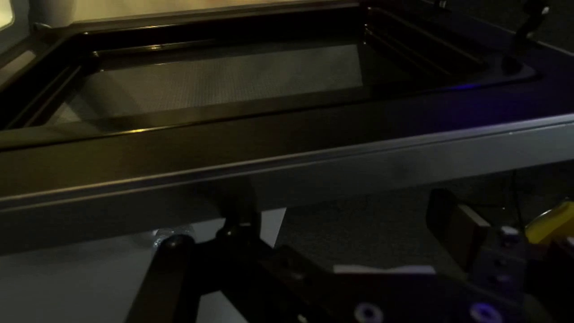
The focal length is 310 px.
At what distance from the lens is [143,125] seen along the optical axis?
131mm

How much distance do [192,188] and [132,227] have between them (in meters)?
0.028

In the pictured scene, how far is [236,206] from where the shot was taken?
0.118 metres

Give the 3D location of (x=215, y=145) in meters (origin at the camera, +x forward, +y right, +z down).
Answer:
(0.118, -0.026, -0.006)

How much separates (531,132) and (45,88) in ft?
0.942

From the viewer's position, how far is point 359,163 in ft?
0.385

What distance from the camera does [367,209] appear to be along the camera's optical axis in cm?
207.0

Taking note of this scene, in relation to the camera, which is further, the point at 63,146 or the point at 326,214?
the point at 326,214

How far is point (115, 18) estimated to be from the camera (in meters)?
0.299

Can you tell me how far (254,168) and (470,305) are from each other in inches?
2.88

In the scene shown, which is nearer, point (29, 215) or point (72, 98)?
point (29, 215)

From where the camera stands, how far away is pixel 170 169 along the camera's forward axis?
4.27 inches

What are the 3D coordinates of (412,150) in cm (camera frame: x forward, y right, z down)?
(11.9, 5.0, -0.4)

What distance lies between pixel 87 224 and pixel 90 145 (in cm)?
3.2

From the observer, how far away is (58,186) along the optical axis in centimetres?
10.4

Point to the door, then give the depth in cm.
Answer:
[215, 166], 10.9 cm

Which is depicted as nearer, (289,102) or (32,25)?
(289,102)

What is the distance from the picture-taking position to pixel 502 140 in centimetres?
12.5
